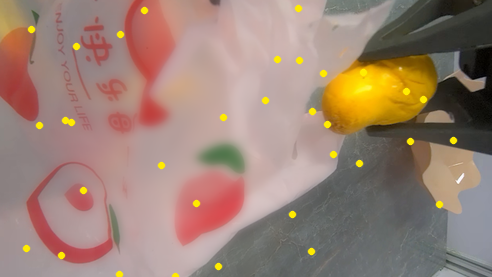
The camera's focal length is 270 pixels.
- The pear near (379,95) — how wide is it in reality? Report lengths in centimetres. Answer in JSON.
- {"estimate_cm": 3.9}
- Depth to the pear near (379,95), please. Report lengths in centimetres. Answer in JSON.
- {"estimate_cm": 16.3}
